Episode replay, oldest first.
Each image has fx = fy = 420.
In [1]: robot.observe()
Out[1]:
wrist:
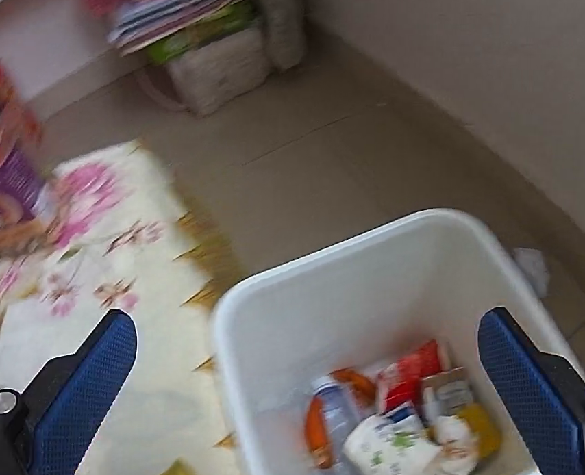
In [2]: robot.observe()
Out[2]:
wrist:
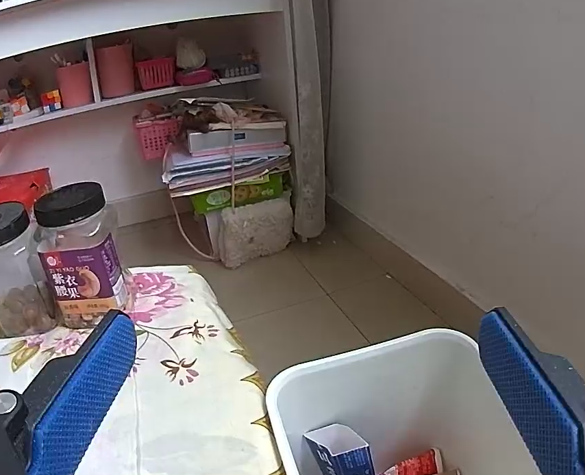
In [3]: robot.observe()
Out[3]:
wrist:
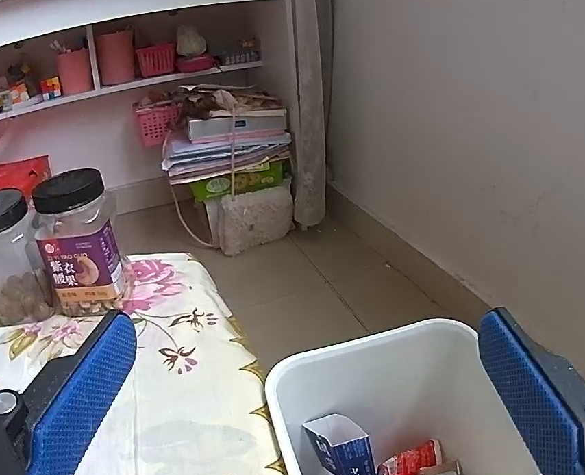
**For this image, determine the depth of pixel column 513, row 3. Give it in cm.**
47.8 cm.

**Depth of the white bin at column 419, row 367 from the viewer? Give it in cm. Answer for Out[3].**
45.9 cm.

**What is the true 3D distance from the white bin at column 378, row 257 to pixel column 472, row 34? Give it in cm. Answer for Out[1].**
38.2 cm.

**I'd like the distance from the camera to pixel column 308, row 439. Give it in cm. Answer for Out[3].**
47.3 cm.

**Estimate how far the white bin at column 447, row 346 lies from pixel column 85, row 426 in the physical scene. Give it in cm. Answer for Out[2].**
42.3 cm.

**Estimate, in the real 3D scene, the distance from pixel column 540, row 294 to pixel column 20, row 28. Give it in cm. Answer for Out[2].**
112.6 cm.

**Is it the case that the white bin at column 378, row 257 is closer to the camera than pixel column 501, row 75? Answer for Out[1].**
Yes.

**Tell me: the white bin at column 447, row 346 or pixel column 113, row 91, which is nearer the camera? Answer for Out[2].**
The white bin at column 447, row 346.

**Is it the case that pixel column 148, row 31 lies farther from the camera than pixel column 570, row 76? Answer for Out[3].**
Yes.

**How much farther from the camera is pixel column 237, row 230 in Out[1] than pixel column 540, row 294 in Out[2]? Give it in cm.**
13.9 cm.

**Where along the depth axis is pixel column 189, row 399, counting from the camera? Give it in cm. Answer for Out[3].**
37.9 cm.

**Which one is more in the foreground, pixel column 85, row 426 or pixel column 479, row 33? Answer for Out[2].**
Pixel column 85, row 426.

